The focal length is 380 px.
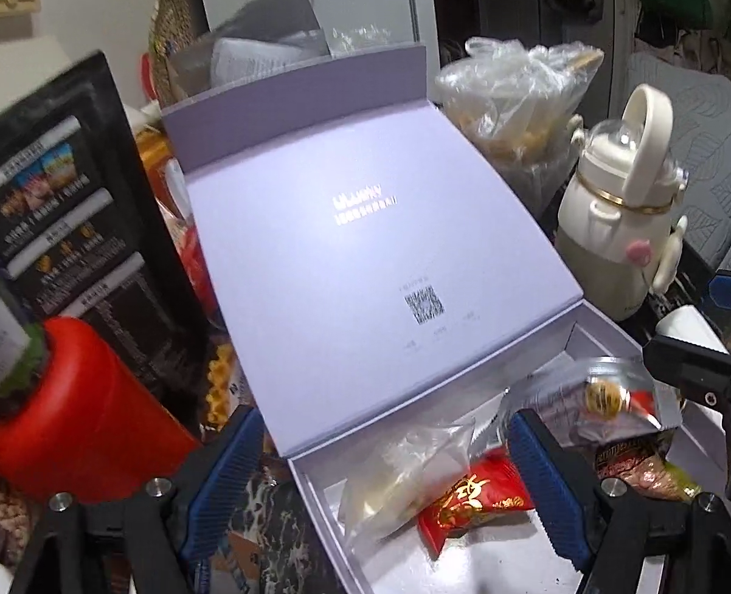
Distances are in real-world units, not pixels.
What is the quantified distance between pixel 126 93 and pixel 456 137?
0.566 m

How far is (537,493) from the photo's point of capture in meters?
0.082

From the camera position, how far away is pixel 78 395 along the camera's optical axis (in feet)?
0.407

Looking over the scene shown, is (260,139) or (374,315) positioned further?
(260,139)

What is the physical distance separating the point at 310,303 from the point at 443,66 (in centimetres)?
81.0

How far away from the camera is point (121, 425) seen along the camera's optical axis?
14.5 cm

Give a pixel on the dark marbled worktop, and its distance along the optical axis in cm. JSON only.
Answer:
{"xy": [269, 542], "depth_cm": 19.7}

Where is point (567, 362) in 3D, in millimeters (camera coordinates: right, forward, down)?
(155, 255, 50)

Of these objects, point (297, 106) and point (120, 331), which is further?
point (297, 106)

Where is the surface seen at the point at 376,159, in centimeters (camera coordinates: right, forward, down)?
(0.7, 26.6, -10.2)

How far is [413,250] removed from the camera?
0.770 ft

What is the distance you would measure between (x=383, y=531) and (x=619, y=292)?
235mm

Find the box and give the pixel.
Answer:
[323, 497]

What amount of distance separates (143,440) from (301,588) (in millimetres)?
127

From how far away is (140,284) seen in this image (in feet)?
0.710

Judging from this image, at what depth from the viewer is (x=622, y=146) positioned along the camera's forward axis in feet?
0.634

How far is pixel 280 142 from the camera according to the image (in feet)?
0.885

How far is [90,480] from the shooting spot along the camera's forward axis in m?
0.123

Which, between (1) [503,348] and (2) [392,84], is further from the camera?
(2) [392,84]
